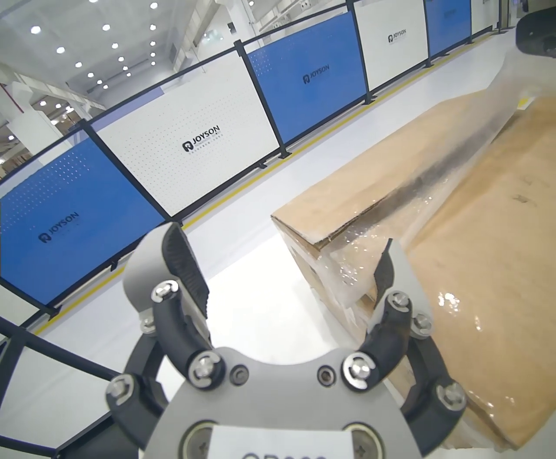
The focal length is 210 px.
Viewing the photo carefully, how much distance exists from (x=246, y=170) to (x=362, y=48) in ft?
6.853

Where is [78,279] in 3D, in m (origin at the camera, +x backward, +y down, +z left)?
(-2.007, 0.508, 2.106)

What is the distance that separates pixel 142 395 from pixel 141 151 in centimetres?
232.4

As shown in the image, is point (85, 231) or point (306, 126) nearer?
point (85, 231)

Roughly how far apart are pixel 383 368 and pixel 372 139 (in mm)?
2317

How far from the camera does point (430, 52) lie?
9.390ft

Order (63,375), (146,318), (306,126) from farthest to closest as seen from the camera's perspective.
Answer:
(306,126), (63,375), (146,318)

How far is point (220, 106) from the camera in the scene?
6.582ft

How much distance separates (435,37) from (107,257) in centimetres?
519.5

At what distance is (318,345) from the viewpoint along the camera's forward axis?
0.276 m

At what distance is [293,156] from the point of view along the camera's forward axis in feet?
7.962

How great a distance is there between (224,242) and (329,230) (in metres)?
1.598

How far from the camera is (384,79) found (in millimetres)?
2768

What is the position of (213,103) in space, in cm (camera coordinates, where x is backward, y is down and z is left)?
(-196.5, -122.5, 67.9)

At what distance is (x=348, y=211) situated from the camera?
0.157m

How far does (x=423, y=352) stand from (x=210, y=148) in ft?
7.747

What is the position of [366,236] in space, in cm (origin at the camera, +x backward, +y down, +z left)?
(-13.8, 0.4, -5.5)

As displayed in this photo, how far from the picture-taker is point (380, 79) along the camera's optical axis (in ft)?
9.004

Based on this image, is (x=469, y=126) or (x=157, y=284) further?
(x=469, y=126)

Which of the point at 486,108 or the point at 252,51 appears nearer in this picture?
the point at 486,108

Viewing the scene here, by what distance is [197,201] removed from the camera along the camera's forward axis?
227.4 centimetres

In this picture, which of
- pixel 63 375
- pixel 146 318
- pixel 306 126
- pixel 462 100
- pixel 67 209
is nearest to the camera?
pixel 146 318

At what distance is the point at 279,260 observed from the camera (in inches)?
16.44
